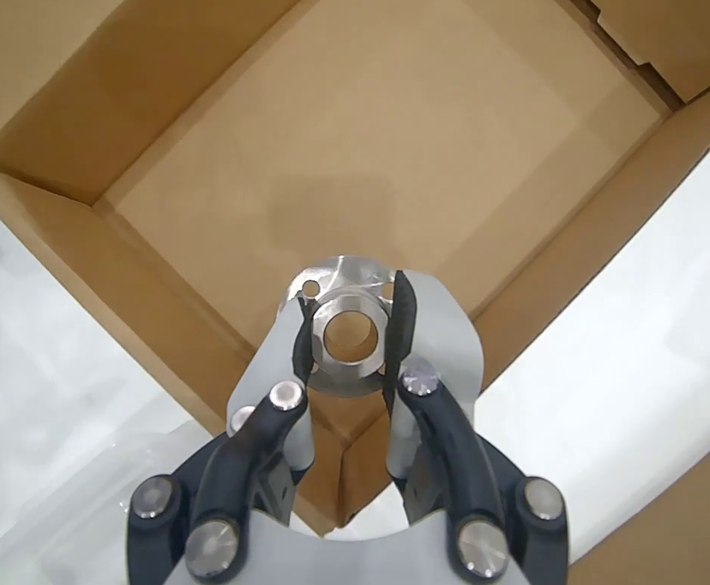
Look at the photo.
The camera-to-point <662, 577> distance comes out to 172 millimetres.
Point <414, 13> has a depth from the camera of 200 millimetres.
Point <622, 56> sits 196 millimetres from the camera.
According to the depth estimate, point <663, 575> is 172 millimetres from the camera.
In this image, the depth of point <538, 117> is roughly 199 millimetres.
